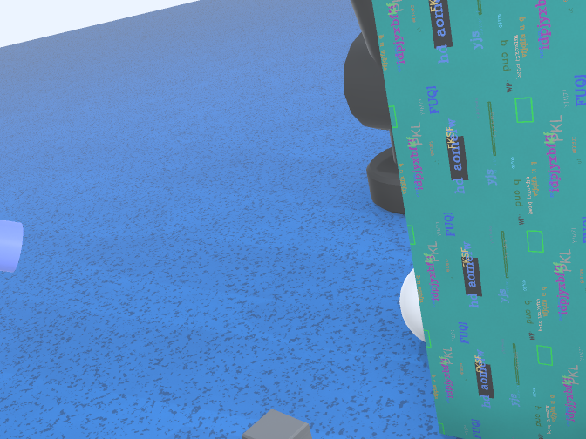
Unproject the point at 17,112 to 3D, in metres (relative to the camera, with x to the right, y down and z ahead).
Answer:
(-0.690, -0.267, 1.718)

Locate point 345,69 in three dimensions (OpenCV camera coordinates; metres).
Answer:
(0.049, -0.140, 0.651)

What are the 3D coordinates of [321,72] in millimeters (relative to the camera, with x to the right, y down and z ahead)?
(55, -286, 1361)

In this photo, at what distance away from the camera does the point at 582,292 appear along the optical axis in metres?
0.296

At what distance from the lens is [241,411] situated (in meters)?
0.421

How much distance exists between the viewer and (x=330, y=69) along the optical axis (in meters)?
1.373

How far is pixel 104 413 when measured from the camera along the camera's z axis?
44.8cm

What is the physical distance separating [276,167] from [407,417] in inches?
19.96

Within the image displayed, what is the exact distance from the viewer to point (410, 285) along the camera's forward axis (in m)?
0.426

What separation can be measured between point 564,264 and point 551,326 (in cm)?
3.2

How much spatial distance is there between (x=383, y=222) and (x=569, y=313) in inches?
13.39

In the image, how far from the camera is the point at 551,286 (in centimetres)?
30.1

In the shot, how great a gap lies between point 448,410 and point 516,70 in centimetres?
17.9

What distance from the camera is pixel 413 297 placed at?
0.420m

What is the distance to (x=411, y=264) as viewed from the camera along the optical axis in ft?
1.815

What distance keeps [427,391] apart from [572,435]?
0.093m

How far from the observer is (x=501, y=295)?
0.316 meters
